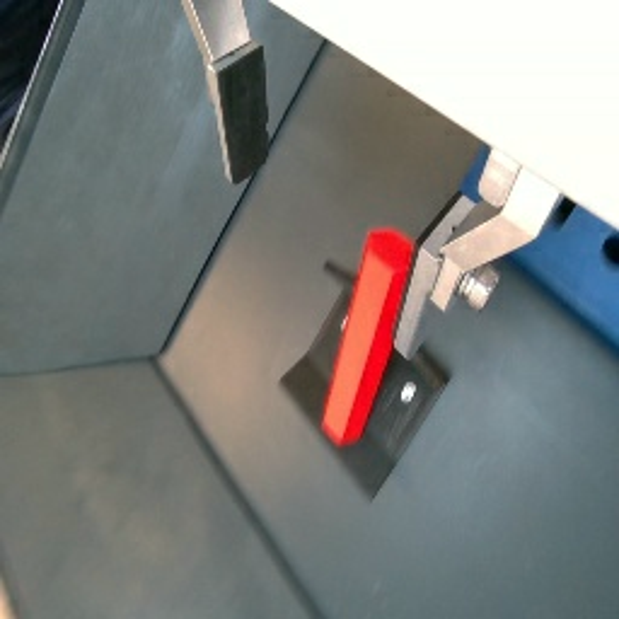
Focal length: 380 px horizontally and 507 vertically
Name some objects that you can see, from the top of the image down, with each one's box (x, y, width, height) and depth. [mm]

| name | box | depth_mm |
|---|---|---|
| red hexagonal bar | [322, 230, 94, 215] | 285 |
| black metal bracket | [280, 264, 167, 234] | 345 |

